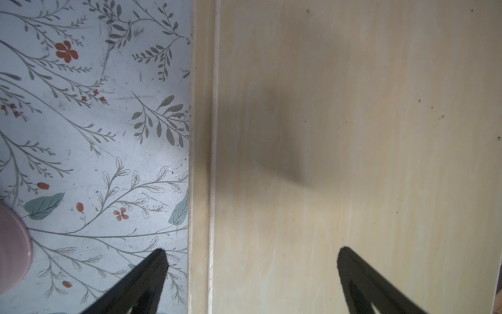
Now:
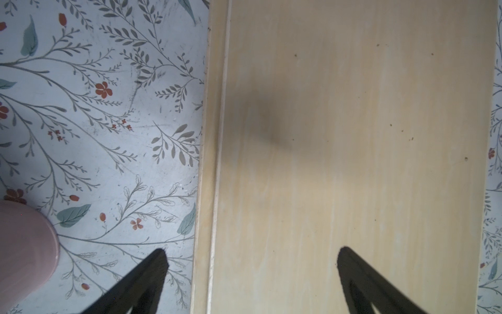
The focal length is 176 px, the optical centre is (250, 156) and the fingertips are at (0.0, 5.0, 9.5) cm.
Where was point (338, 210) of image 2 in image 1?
[356, 203]
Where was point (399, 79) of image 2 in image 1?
[432, 42]
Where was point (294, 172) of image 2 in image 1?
[306, 162]
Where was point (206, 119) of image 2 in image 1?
[195, 96]
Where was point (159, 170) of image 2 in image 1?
[143, 152]
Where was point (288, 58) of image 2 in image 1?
[299, 15]
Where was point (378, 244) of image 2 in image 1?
[399, 238]
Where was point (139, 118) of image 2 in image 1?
[115, 88]
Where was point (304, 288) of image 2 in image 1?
[317, 289]
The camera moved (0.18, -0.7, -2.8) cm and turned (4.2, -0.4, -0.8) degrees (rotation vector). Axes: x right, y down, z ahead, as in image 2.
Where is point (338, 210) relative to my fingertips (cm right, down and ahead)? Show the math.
In image 1: (356, 203)
Lens distortion: small
Without the rotation = (356, 203) rotated by (-4.2, 0.4, 0.8) degrees = (359, 219)
Parallax in x = 359 - 338 = 21 px
Pixels from centre = 359 - 250 = 109 px
Depth = (focal length * move right - pixels from centre * move ahead) / parallax = (176 * 0.18 - 109 * (-2.8)) / 21 = (31.68 - (-305.2)) / 21 = 336.88 / 21 = 16.0 cm
Right of the camera: about 7.9 cm
Down from the camera: about 4.6 cm
Offset = (right, down, depth) - fingertips = (7.9, 4.6, 16.0) - (0.0, 5.0, 9.5) = (7.9, -0.4, 6.5) cm
If I closed now, would that point be between the fingertips? no
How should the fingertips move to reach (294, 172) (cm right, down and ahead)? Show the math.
In image 1: (306, 162)
Lens distortion: small
Without the rotation = (306, 162) rotated by (-4.2, 0.4, 0.8) degrees = (307, 176)
Parallax in x = 307 - 294 = 13 px
Pixels from centre = 307 - 250 = 57 px
Depth = (focal length * move right - pixels from centre * move ahead) / parallax = (176 * 0.18 - 57 * (-2.8)) / 13 = (31.68 - (-159.6)) / 13 = 191.28 / 13 = 14.7 cm
Right of the camera = (x - centre x) * depth / focal length = (294 - 250) * 14.7 / 176 = 3.7 cm
Down from the camera = (y - centre y) * depth / focal length = (172 - 156) * 14.7 / 176 = 1.3 cm
Offset = (right, down, depth) - fingertips = (3.7, 1.3, 14.7) - (0.0, 5.0, 9.5) = (3.7, -3.7, 5.2) cm
If I closed now, would that point be between the fingertips? no
